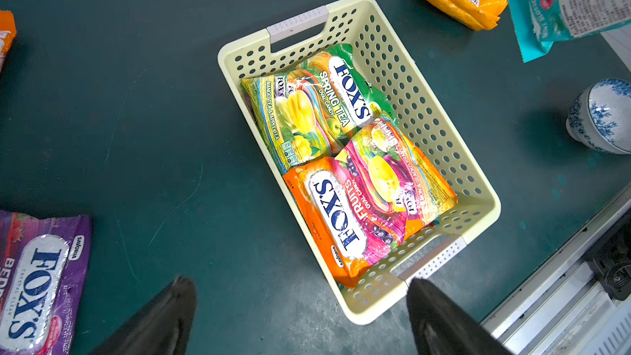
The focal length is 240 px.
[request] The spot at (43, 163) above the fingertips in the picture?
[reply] Yes
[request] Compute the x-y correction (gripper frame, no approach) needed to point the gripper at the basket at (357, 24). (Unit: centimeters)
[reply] 7.7cm to the right; 9.6cm up
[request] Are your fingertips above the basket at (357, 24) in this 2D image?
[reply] No
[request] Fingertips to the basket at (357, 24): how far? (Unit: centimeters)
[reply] Around 32.6cm
